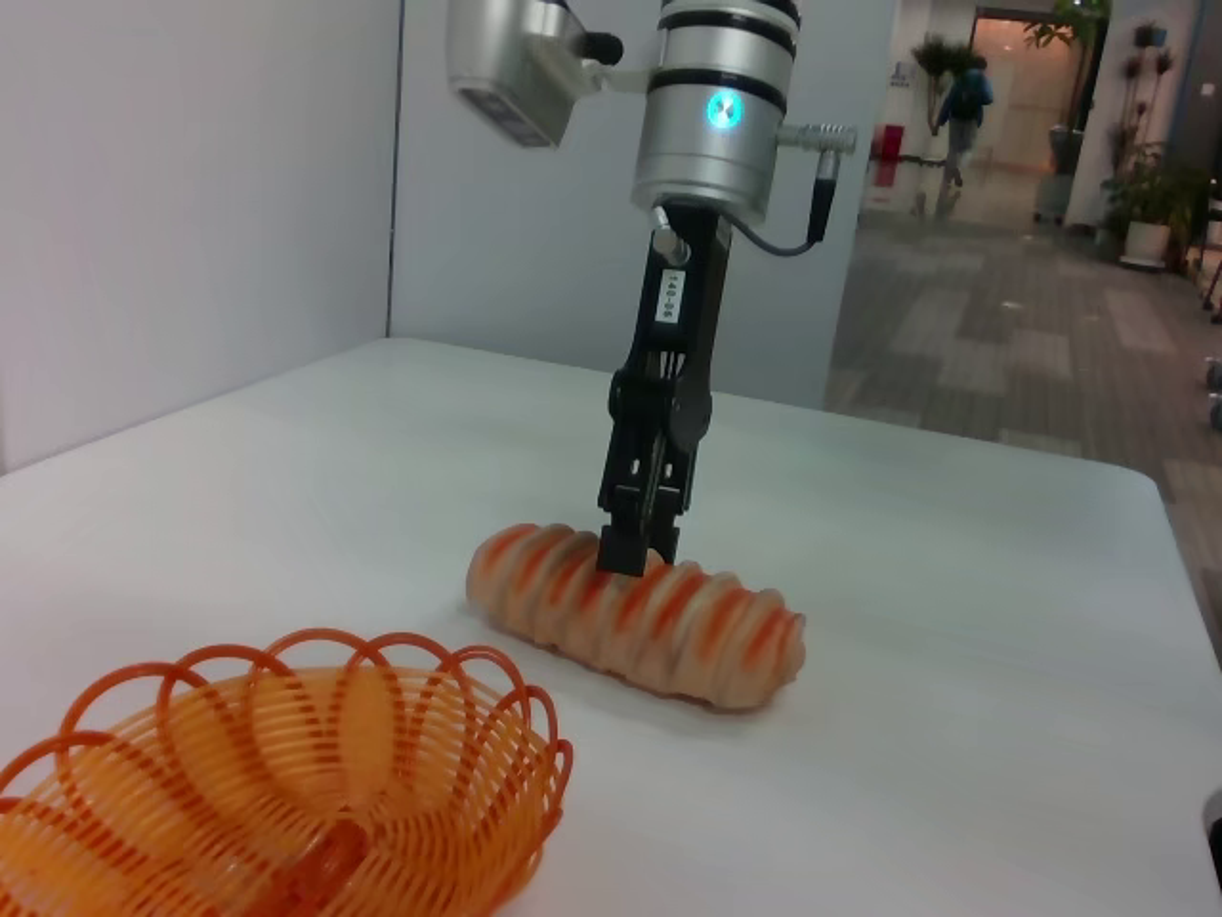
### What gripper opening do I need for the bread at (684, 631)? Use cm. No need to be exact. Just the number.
5

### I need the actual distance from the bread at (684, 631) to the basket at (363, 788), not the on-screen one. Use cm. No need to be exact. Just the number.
13

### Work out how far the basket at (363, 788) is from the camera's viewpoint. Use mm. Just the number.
354

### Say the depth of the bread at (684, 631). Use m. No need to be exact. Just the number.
0.43

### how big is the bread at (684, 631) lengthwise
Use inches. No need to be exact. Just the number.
5

